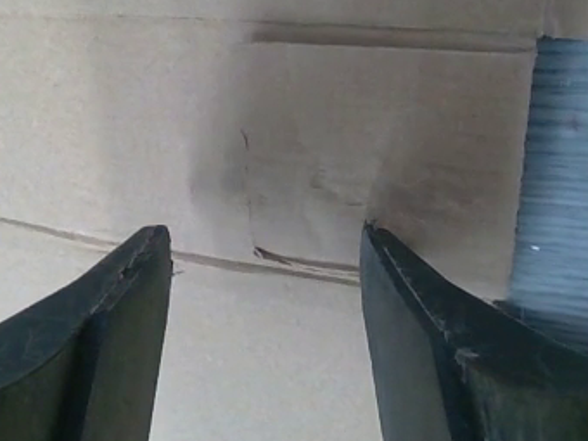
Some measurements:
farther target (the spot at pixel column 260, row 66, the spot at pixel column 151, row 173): The spot at pixel column 151, row 173.
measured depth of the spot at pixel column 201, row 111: 6.0 inches.
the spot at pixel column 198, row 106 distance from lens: 6.0 inches.
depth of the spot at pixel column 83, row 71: 6.2 inches.
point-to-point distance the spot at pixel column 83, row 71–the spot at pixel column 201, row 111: 1.2 inches.
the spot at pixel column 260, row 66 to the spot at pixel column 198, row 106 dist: 0.8 inches.
